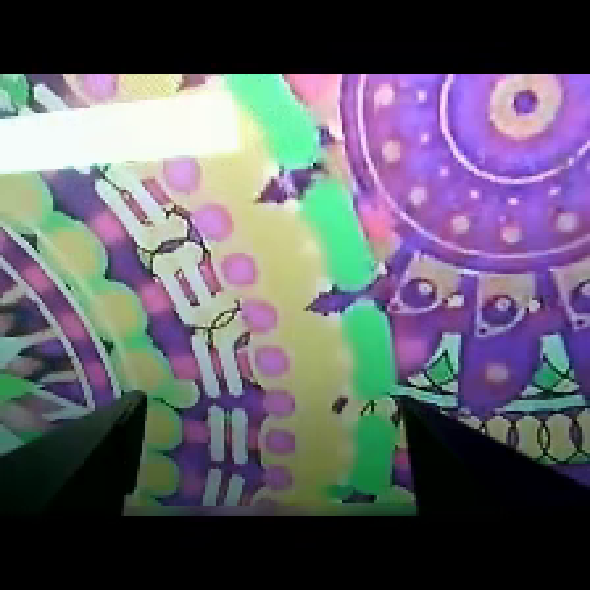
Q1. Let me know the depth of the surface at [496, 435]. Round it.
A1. The camera is 32 cm from the surface at [496, 435].

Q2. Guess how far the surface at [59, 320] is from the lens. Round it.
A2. 33 cm, roughly.

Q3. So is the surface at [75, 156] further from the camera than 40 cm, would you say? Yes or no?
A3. no

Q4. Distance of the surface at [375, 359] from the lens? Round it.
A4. Maybe 31 cm.

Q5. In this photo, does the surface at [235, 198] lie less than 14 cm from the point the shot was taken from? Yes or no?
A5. no

